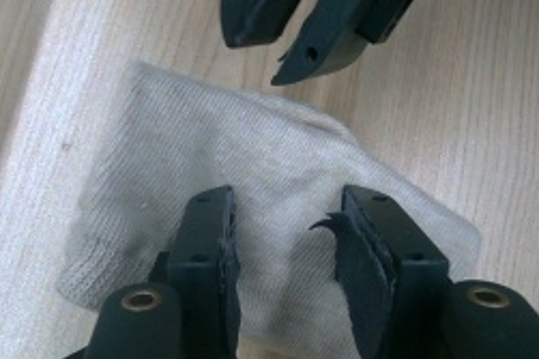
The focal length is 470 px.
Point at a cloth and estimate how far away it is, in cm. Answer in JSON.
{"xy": [202, 136], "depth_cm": 8.7}
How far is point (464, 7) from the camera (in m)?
0.143
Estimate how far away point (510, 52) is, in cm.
14.1
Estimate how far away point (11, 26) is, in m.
0.136
